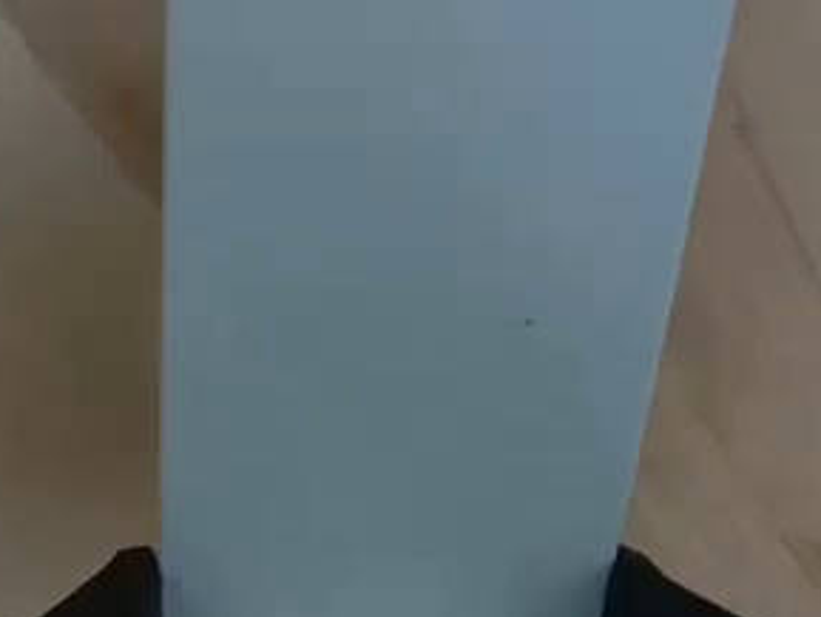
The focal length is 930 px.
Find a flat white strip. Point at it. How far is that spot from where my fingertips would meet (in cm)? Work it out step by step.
Where the fingertips would meet: pixel (370, 580), depth ≈ 10.9 cm
Flat white strip: pixel (447, 334), depth ≈ 8.8 cm
Ahead = object depth − fingertip depth = 8.8 − 10.9 = -2.1 cm
Right of the fingertips ≈ 0.5 cm
Down from the fingertips ≈ -2.7 cm
Total distance = √(ahead² + right² + down²) = √((-2.1)² + 0.5² + (-2.7)²) = 3.5 cm
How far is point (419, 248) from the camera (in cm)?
8.5
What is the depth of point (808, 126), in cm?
12.0
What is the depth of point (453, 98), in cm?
8.1
